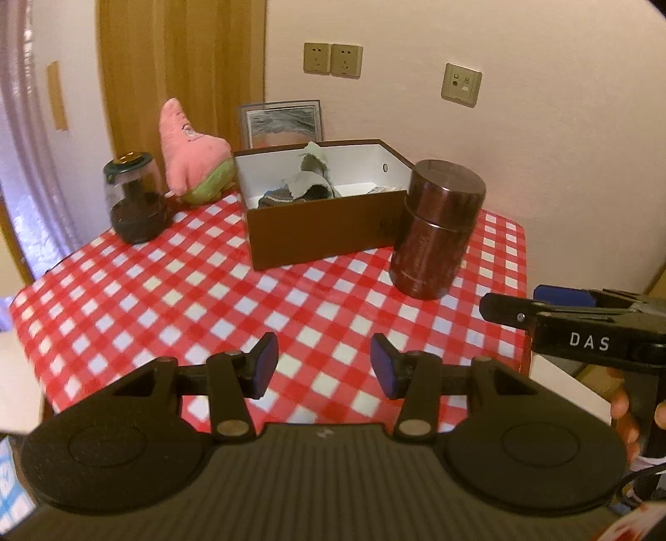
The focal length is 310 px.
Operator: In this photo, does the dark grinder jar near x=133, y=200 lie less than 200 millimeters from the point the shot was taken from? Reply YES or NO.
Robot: NO
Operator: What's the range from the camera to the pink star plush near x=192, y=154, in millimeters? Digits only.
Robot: 568
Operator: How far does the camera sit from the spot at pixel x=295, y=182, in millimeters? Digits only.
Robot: 568
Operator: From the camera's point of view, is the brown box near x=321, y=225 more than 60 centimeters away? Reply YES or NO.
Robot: NO
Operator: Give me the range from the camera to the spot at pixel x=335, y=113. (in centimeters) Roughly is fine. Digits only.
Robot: 78
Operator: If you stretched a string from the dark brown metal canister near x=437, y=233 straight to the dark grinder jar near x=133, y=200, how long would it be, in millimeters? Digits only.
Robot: 523
